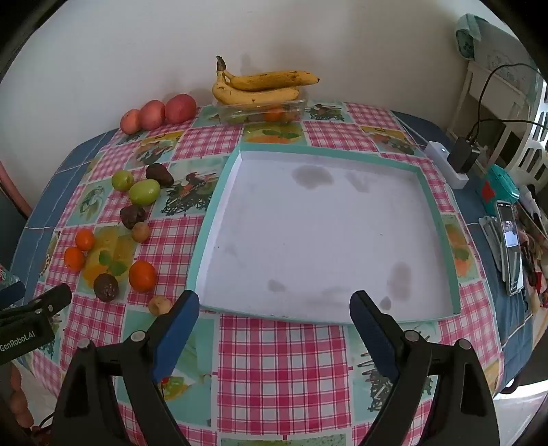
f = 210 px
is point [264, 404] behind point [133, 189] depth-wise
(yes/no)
no
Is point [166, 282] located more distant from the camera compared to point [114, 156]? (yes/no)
no
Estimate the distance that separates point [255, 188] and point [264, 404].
25.6 cm
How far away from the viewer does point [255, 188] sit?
28.0 cm
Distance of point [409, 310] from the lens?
18.7 cm
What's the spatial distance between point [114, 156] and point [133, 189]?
23.9 cm
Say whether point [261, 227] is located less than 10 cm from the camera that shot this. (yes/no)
no
